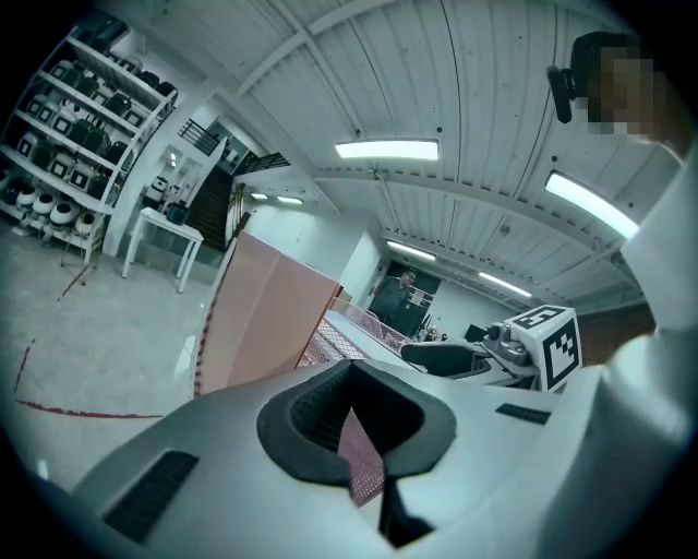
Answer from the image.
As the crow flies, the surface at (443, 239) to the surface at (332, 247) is 2.51m.
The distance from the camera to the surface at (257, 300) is 0.10m.
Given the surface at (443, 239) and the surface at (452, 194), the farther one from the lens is the surface at (443, 239).
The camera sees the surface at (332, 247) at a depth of 3.83m.
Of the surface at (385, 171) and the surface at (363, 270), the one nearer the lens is the surface at (385, 171).
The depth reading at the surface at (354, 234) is 3.71m.
